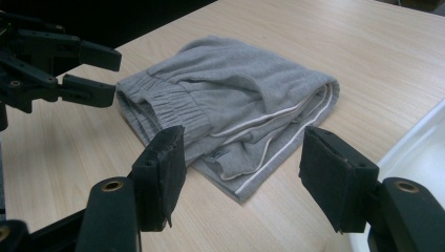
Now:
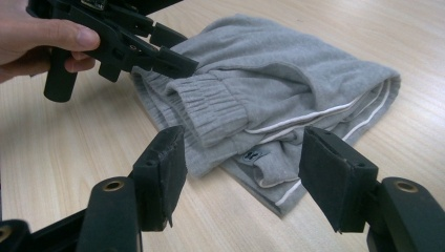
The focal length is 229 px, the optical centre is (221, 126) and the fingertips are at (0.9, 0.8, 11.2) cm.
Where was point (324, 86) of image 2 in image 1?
[273, 93]
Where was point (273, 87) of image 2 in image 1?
[234, 97]
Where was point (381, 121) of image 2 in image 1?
[327, 119]
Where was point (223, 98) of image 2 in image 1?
[190, 109]
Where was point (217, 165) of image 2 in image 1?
[188, 165]
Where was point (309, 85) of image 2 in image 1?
[260, 93]
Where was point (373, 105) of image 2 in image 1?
[320, 106]
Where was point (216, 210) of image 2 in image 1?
[187, 202]
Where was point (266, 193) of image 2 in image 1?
[227, 185]
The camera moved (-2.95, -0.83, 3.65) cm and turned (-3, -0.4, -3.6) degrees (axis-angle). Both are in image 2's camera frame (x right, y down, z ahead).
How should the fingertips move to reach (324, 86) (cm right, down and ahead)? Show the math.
In image 1: (273, 93)
Lens distortion: small
With the camera's turn undone = (273, 93) rotated by (3, 0.4, 3.6) degrees = (278, 84)
Parallax in x = 278 - 324 = -46 px
Pixels from centre = 278 - 221 = 57 px
Depth = (focal length * move right - pixels from centre * move ahead) / parallax = (229 * (-2.95) - 57 * 3.65) / (-46) = (-675.55 - 208.05) / (-46) = -883.6 / (-46) = 19.2 cm
Right of the camera = (x - centre x) * depth / focal length = (324 - 221) * 19.2 / 229 = 8.6 cm
Down from the camera = (y - centre y) * depth / focal length = (86 - 126) * 19.2 / 229 = -3.4 cm
Offset = (right, down, depth) - fingertips = (8.6, -3.4, 19.2) - (0.9, 0.8, 11.2) = (7.7, -4.2, 8.0) cm
Between the fingers? no
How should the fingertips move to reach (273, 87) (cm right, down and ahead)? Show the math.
In image 1: (234, 97)
Lens distortion: small
With the camera's turn undone = (234, 97) rotated by (3, 0.4, 3.6) degrees = (238, 86)
Parallax in x = 238 - 273 = -35 px
Pixels from centre = 238 - 221 = 17 px
Depth = (focal length * move right - pixels from centre * move ahead) / parallax = (229 * (-2.95) - 17 * 3.65) / (-35) = (-675.55 - 62.05) / (-35) = -737.6 / (-35) = 21.1 cm
Right of the camera = (x - centre x) * depth / focal length = (273 - 221) * 21.1 / 229 = 4.8 cm
Down from the camera = (y - centre y) * depth / focal length = (87 - 126) * 21.1 / 229 = -3.6 cm
Offset = (right, down, depth) - fingertips = (4.8, -3.6, 21.1) - (0.9, 0.8, 11.2) = (3.9, -4.4, 9.9) cm
Between the fingers? no
